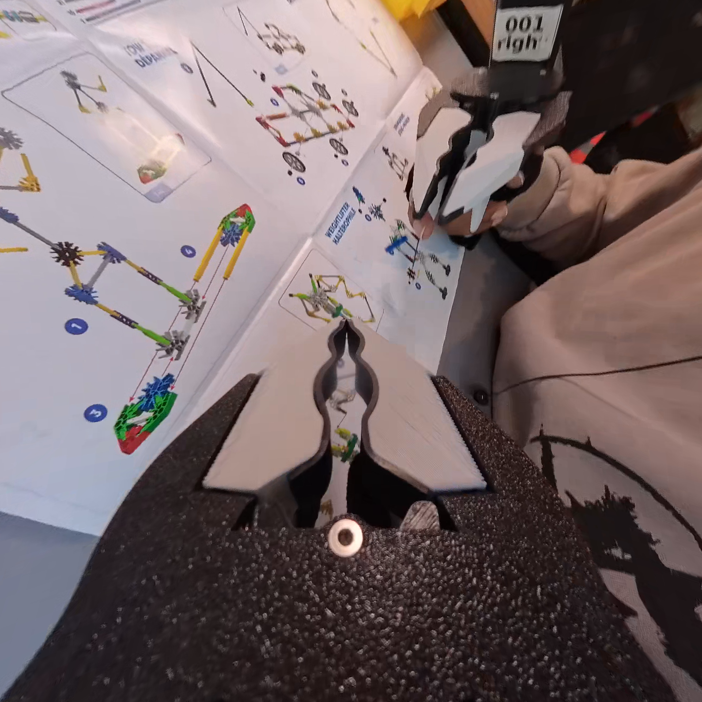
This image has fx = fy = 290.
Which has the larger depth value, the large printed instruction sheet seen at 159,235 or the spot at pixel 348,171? the spot at pixel 348,171
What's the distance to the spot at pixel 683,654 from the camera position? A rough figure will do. about 6 in
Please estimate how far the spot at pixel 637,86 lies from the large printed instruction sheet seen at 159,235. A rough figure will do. about 53 in
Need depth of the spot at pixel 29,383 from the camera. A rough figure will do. about 4 in
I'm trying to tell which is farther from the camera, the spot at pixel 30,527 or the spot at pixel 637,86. the spot at pixel 637,86
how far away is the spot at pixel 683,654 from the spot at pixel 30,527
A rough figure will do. about 12 in
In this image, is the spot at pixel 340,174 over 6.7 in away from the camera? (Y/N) Y
